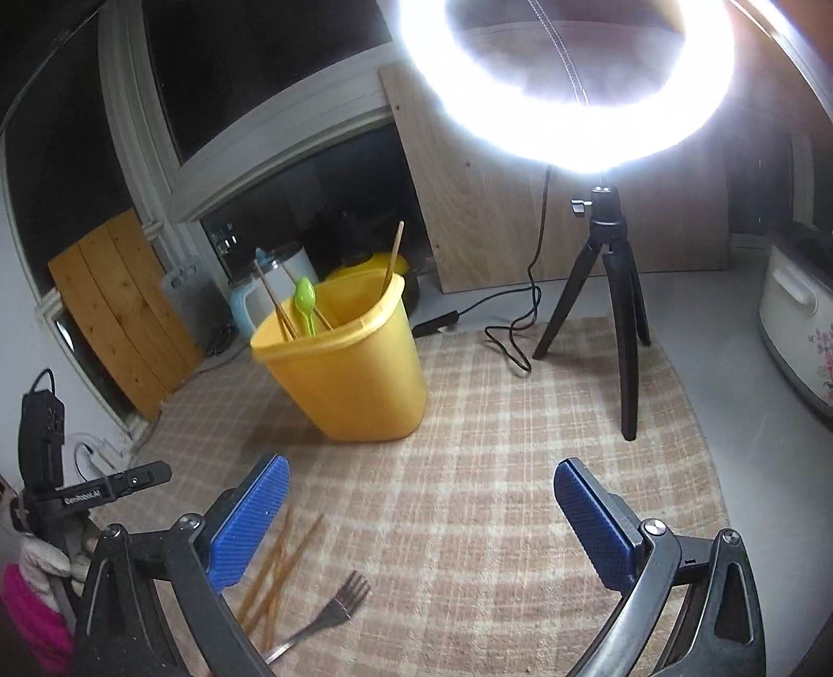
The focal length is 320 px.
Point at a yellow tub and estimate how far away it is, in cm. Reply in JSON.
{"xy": [357, 379], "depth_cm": 26.5}
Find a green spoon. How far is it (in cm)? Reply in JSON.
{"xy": [305, 292], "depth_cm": 32.3}
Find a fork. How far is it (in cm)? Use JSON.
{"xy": [351, 596], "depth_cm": 20.1}
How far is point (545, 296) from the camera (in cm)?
45.6
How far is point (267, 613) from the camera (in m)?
0.191
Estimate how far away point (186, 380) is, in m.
0.620
